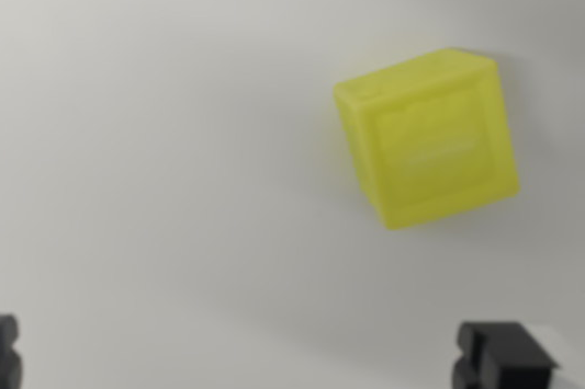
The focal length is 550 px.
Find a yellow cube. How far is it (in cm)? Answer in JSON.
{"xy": [425, 118], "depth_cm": 21.4}
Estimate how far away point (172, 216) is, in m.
0.28
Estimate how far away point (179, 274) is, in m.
0.29
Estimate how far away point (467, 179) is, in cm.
22.1
